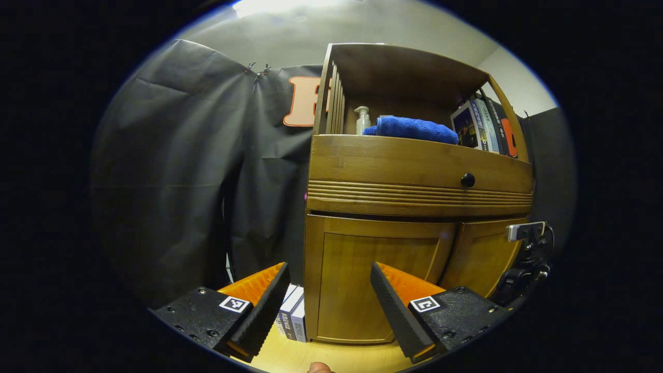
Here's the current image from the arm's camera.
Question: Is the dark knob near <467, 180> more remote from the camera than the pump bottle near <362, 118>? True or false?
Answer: false

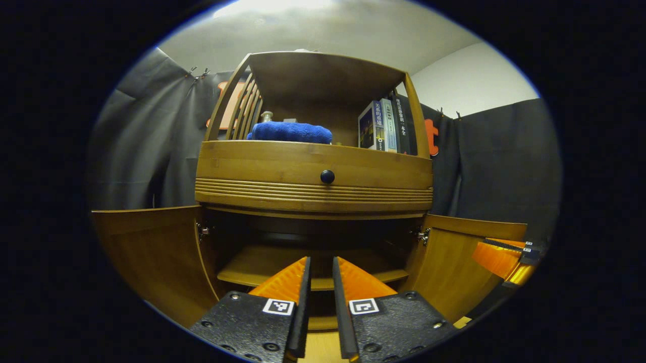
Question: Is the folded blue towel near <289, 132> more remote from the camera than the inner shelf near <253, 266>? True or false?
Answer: false

